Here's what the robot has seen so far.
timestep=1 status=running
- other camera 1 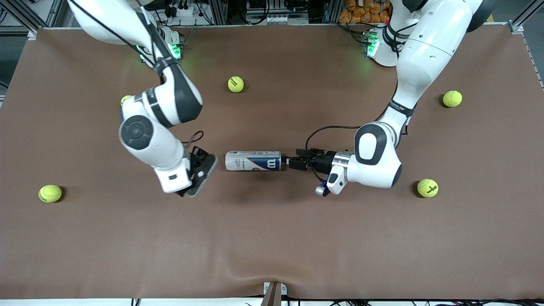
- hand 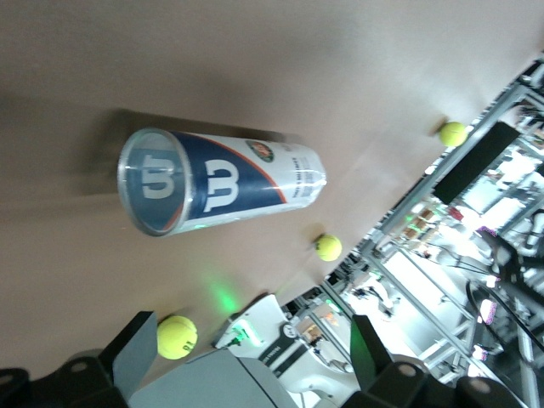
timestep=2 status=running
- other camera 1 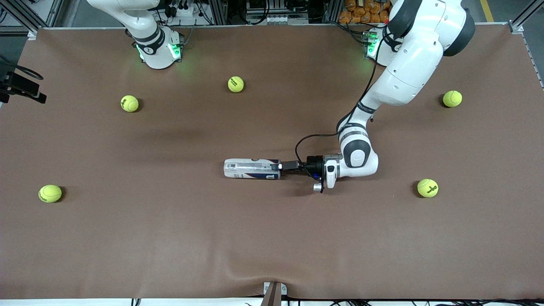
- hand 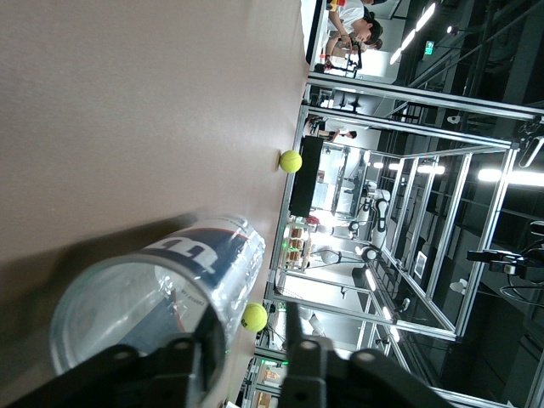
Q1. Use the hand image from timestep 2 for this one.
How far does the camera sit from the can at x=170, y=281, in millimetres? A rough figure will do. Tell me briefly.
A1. Looks like 221 millimetres.

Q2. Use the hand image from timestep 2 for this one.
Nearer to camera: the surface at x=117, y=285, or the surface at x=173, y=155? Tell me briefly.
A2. I'd say the surface at x=117, y=285.

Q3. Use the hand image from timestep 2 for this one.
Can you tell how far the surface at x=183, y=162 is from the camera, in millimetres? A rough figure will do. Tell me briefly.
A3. Roughly 270 millimetres from the viewpoint.

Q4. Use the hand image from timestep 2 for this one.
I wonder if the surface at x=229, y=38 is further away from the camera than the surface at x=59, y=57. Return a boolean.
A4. True

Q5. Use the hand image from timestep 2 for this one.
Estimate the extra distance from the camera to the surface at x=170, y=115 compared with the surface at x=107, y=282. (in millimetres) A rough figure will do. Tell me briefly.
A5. 55 millimetres.

